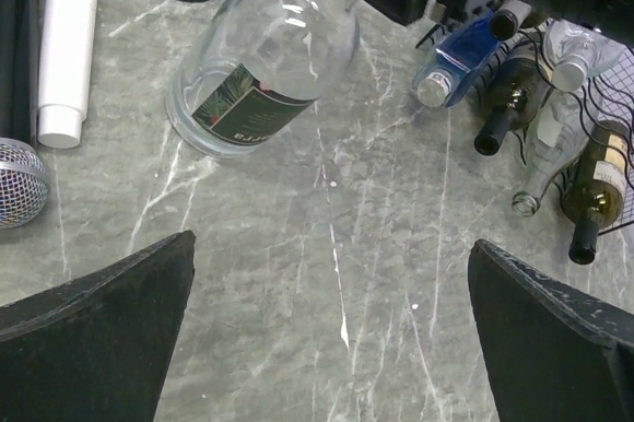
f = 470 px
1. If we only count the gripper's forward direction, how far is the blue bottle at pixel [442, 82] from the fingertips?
0.336 m
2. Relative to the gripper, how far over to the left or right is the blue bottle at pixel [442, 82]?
Right: 0.103 m
